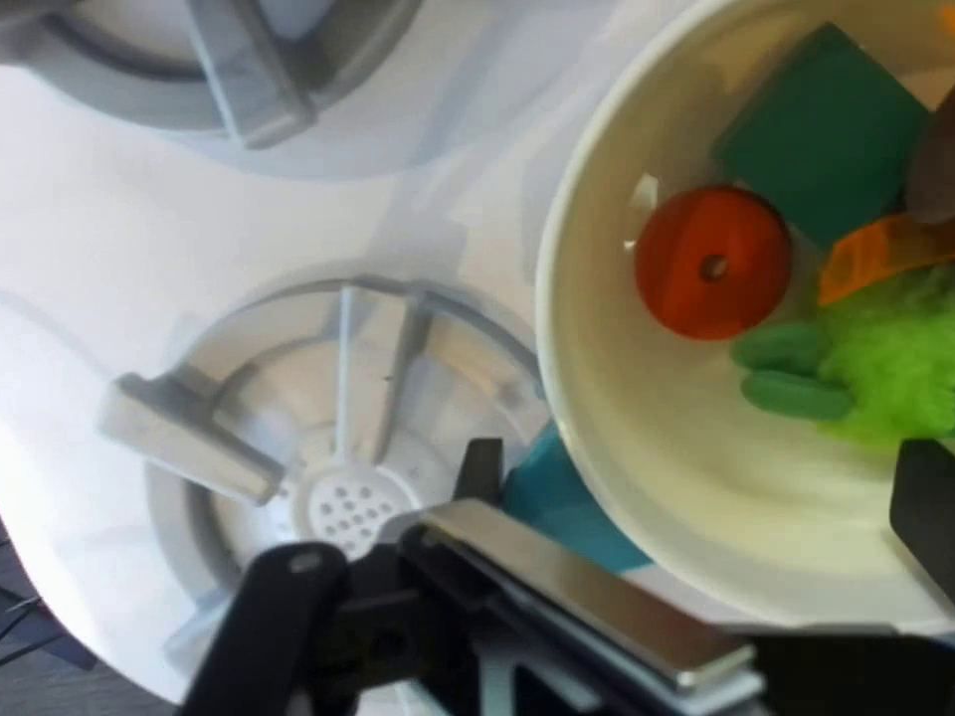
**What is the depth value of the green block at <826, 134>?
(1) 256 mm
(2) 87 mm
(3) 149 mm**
3

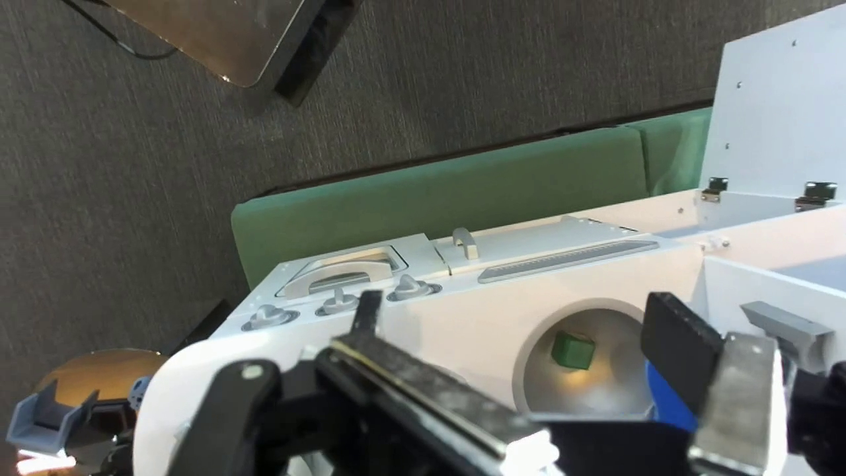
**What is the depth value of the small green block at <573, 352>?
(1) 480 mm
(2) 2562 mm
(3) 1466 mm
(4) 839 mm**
1

